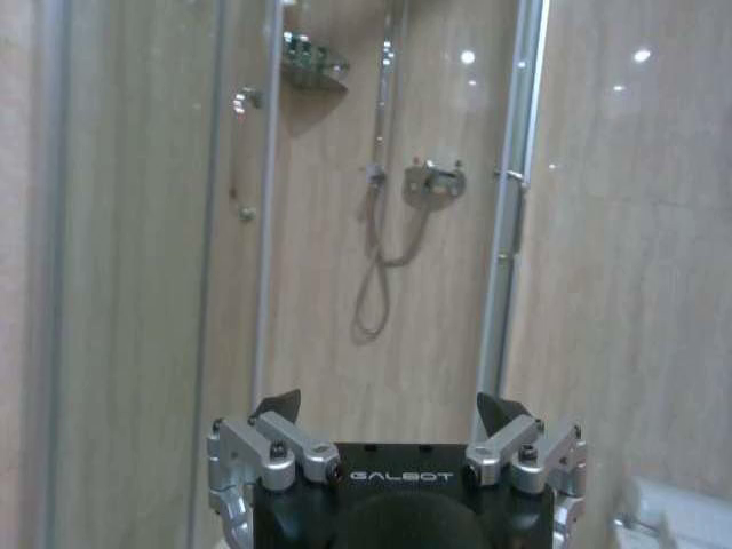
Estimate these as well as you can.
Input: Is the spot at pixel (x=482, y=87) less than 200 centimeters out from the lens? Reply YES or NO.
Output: YES
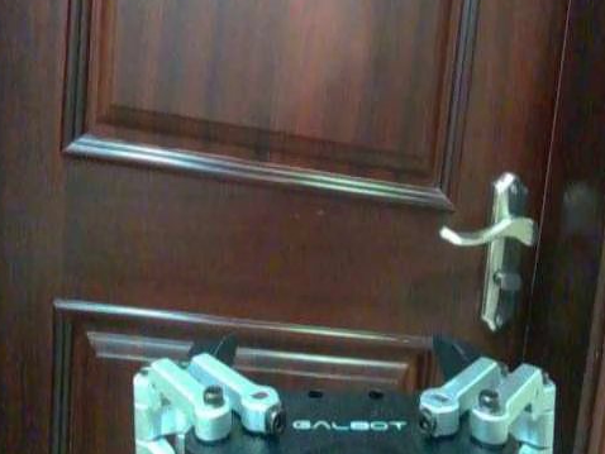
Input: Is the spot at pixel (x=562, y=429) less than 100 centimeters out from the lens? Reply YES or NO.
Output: YES
